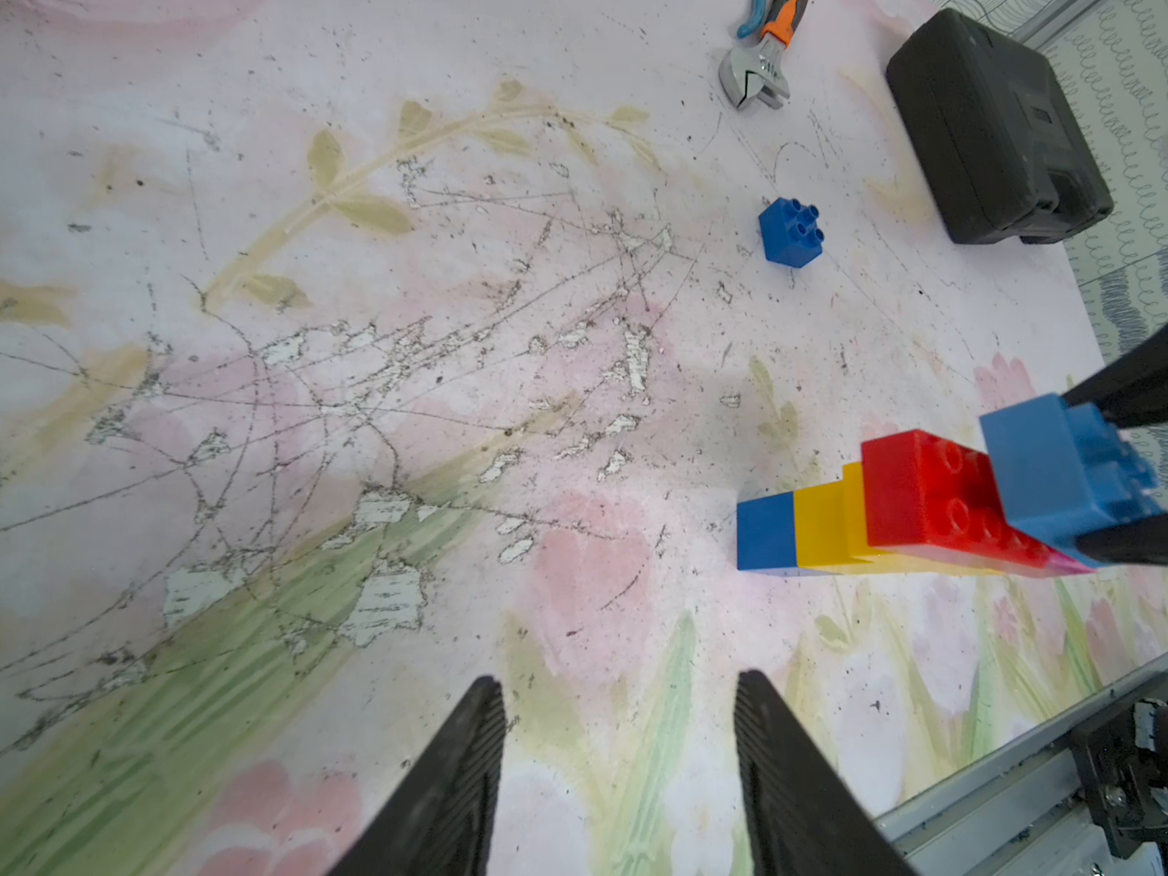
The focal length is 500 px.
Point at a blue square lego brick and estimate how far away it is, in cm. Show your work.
Pixel: (1074, 478)
Edge pixels: (1007, 519), (1115, 427)
Size in pixels = √((1115 − 1007)² + (519 − 427)²) = 142 px
Physical size ≈ 3.8 cm
Depth = focal length × physical size / size in pixels = 500 × 3.8 / 142 = 13.4 cm
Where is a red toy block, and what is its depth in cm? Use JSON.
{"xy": [932, 493], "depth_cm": 14.2}
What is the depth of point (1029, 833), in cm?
29.9
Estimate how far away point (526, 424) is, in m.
0.213
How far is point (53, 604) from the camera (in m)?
0.134
